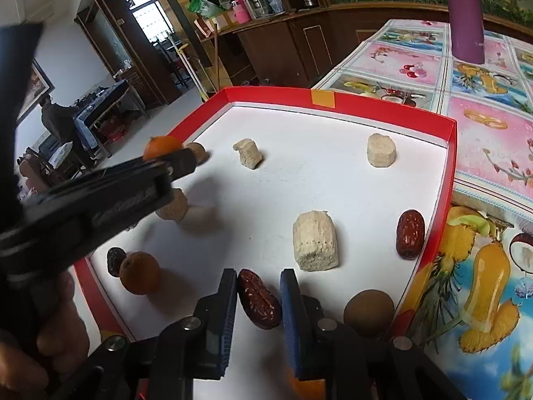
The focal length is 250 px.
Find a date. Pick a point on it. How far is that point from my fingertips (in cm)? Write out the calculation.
Where the fingertips would meet: pixel (258, 283), depth: about 12.9 cm
Date: pixel (258, 304), depth: about 11.5 cm
Ahead = object depth - fingertip depth = 11.5 - 12.9 = -1.4 cm
Right of the fingertips: about 0.0 cm
Down from the fingertips: about 0.7 cm
Straight-line distance = sqrt(ahead^2 + right^2 + down^2) = sqrt((-1.4)^2 + 0.0^2 + 0.7^2) = 1.6 cm
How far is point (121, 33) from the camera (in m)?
2.360
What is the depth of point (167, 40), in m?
3.404
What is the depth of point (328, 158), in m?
0.189
